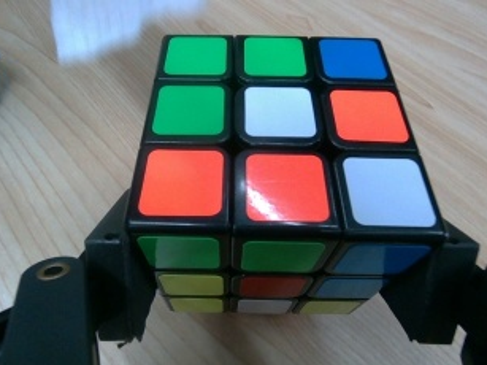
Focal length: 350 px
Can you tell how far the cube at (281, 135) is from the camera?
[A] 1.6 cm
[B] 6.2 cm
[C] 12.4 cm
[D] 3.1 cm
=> B
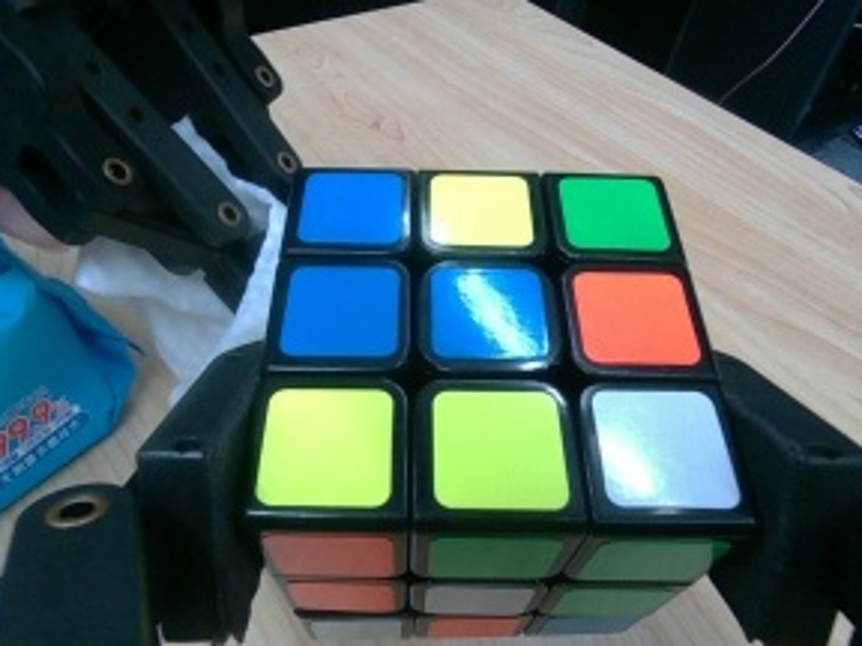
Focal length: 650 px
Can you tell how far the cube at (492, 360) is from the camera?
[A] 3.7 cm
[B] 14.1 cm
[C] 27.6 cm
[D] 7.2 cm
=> D
